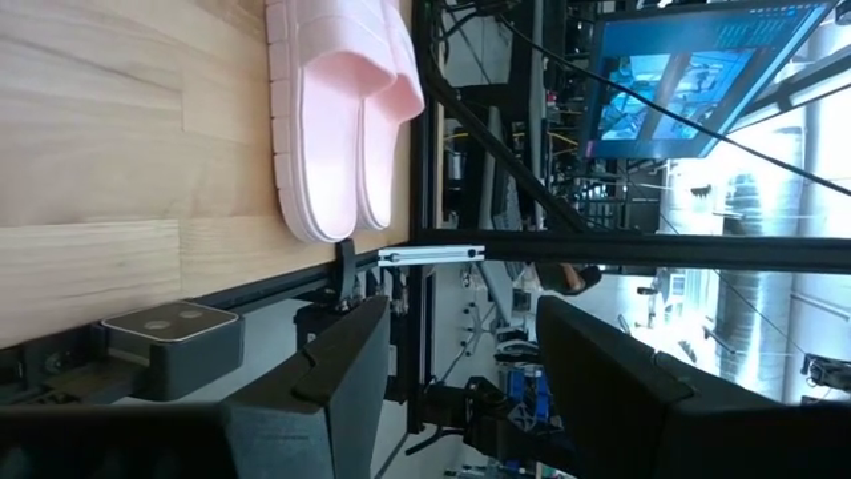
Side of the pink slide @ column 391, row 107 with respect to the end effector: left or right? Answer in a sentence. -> The side of the gripper that the pink slide @ column 391, row 107 is on is the left.
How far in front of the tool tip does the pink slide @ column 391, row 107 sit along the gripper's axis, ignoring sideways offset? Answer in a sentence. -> The remaining forward travel before the fingers are even with the pink slide @ column 391, row 107 is 0.339 m.
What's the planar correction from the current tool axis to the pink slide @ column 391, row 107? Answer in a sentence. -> The alignment correction needed for the pink slide @ column 391, row 107 in the gripper's own frame is 0.048 m left and 0.038 m up.
